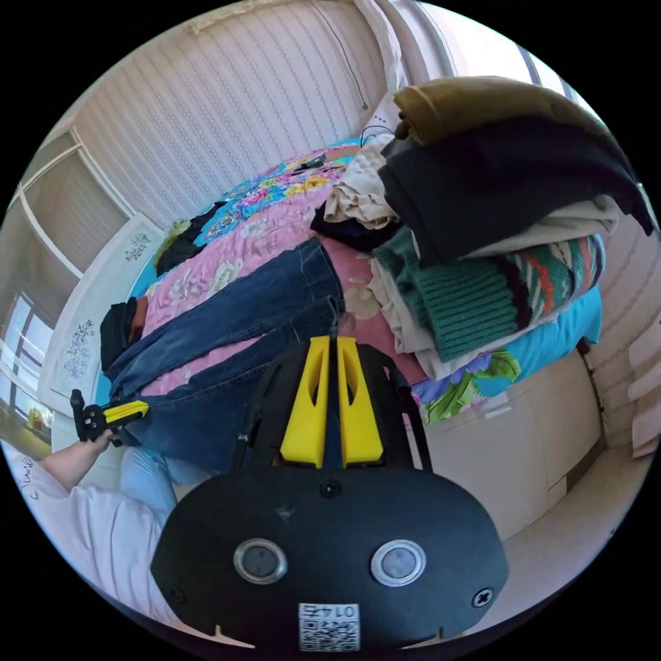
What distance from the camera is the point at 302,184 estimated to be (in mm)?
844

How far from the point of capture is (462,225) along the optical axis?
12.5 cm

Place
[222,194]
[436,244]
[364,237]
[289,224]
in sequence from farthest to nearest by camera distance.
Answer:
[222,194], [289,224], [364,237], [436,244]

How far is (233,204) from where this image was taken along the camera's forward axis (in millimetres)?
1132

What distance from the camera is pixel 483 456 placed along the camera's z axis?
1.966 ft

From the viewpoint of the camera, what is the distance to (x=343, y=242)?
1.522 feet

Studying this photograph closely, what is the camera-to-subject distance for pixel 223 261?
2.210ft

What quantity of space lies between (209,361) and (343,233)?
464 millimetres

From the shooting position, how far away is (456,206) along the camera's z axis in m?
0.11

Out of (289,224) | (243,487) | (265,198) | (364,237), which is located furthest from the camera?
(265,198)

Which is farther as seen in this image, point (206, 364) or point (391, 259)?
point (206, 364)

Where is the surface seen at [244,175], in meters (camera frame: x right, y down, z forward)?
(-0.861, -1.628, 1.428)

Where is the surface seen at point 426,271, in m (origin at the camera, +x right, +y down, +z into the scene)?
(0.124, -0.085, 0.223)

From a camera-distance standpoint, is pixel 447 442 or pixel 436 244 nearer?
pixel 436 244

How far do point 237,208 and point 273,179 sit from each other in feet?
1.25

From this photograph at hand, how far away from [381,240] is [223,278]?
0.55 metres

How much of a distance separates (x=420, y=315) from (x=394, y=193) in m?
0.15

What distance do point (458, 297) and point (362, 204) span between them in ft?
1.12

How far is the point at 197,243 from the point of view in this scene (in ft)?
3.21

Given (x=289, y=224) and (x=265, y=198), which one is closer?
(x=289, y=224)

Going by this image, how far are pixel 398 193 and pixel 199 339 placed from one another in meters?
0.58

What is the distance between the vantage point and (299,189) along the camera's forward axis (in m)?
0.82

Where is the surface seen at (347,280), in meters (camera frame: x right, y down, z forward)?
(0.038, -0.125, 0.410)
